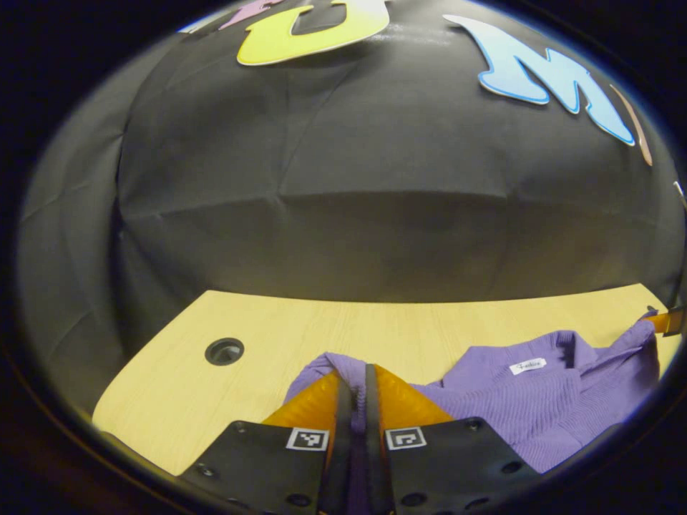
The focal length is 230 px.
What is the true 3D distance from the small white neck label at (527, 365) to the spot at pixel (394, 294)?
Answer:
Roughly 23.5 cm.
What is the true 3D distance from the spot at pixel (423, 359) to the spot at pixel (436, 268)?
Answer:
Roughly 15.2 cm.
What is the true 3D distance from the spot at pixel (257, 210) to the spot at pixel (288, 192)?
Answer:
Roughly 6.7 cm.
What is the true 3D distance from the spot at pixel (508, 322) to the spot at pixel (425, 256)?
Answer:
Roughly 17.7 cm.
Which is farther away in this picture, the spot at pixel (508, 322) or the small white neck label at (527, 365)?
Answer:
The spot at pixel (508, 322).
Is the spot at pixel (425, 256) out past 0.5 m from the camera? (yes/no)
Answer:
No.
